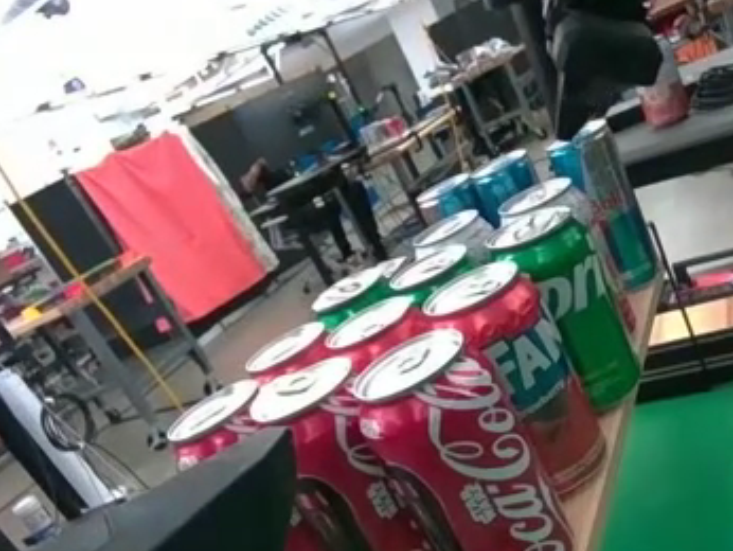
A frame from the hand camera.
Coming at the green can located at (541, 238) from the side opposite the silver lid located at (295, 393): is that the right or left in the camera image? Return JSON. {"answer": "right"}
To stack the silver lid on top of the green can located at (541, 238), which way across the picture must the silver lid be moved, right or left? Return JSON. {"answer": "right"}
With y measured upward from the image's bottom edge, which of the green can located at (541, 238) or the silver lid comes first when sorting by y descending? Return JSON. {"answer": "the green can"}
